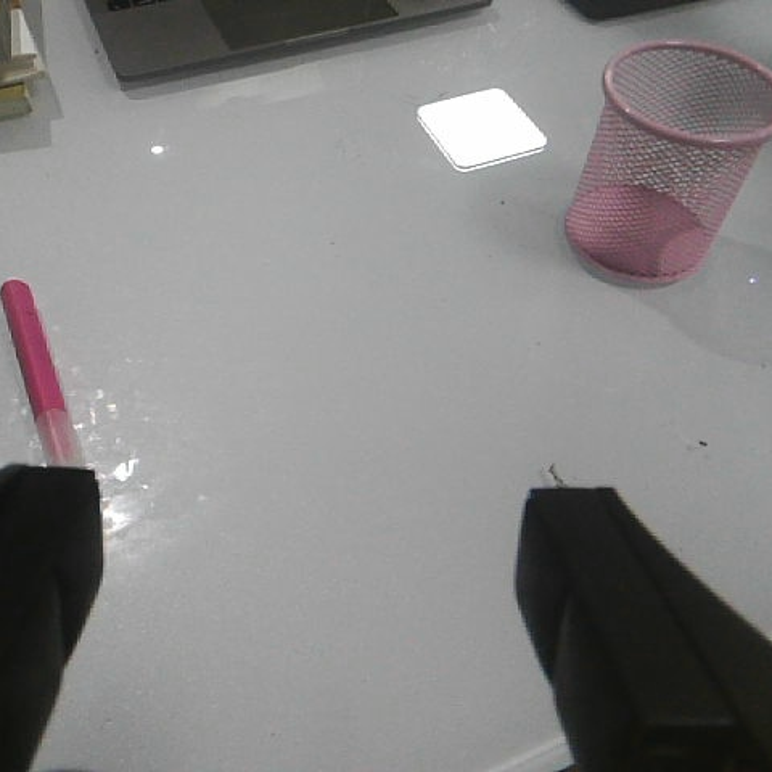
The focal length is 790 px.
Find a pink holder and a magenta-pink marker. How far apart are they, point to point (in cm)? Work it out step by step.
Pink holder: at (676, 158), depth ≈ 37.8 cm
Magenta-pink marker: at (37, 367), depth ≈ 39.1 cm
Gap in the image plane ≈ 32.5 cm
Depth gap = 39.1 − 37.8 = 1.3 cm
Straight-line distance = √(gap in the image plane² + depth gap²) = √(32.5² + 1.3²) = 32.5 cm
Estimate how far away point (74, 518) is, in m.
0.098
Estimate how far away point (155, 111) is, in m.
0.549
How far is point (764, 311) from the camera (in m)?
0.433
